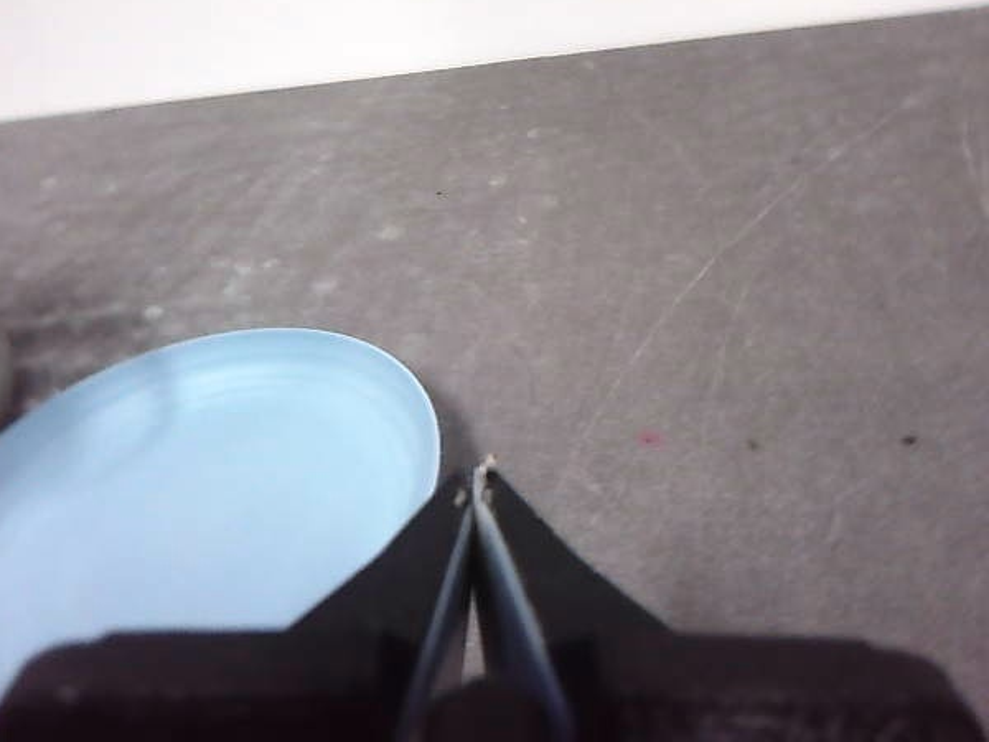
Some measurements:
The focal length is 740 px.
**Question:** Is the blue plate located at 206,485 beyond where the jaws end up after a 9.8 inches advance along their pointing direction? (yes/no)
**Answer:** No

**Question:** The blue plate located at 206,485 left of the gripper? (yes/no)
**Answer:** Yes

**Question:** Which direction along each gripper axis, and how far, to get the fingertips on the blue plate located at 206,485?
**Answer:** Left 4.3 inches / down 3.6 inches / forward 5.9 inches

